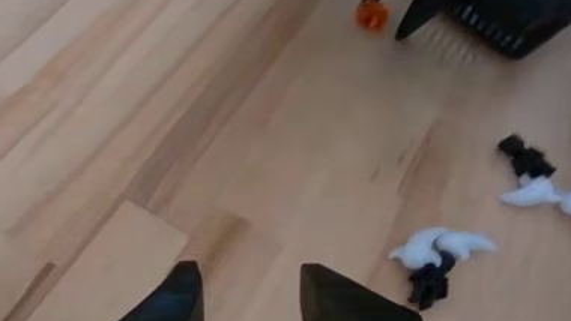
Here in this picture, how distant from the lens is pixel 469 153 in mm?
333

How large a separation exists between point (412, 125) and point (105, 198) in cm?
20.1

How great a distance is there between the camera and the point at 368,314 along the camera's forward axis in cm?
8.0

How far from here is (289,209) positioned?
0.28 m

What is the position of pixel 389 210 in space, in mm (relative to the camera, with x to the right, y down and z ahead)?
(60, 30, 296)

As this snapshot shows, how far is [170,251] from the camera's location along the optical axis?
9.85 inches

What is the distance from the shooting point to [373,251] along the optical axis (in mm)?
278

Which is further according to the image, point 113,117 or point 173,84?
point 173,84

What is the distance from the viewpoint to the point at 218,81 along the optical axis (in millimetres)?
319

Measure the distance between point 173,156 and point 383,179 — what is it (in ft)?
0.42

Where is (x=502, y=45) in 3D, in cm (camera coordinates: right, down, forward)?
(15.5, -8.2, 38.4)

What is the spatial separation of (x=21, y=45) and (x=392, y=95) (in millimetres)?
246

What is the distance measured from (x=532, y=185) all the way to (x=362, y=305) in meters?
0.28

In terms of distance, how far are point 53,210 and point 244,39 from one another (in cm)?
17.5

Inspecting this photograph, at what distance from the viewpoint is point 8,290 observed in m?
0.22

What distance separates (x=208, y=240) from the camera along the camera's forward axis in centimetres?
25.8

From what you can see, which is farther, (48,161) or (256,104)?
(256,104)

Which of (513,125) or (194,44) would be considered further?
(513,125)

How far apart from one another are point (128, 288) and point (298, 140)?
5.40 inches

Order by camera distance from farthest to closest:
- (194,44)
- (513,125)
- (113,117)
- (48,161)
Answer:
1. (513,125)
2. (194,44)
3. (113,117)
4. (48,161)

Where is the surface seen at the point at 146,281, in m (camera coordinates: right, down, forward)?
(-0.071, 0.062, 0.238)

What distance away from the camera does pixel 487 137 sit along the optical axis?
34.5cm

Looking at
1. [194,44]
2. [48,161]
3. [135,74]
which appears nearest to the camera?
[48,161]
